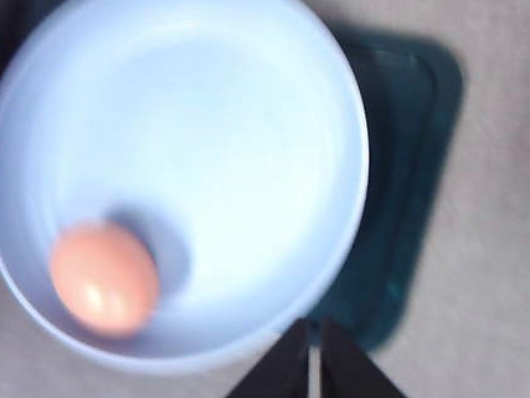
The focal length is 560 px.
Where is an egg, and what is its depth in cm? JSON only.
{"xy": [104, 280], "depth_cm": 25.4}
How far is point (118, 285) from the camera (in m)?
0.255
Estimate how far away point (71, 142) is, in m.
0.299
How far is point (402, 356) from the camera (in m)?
0.273
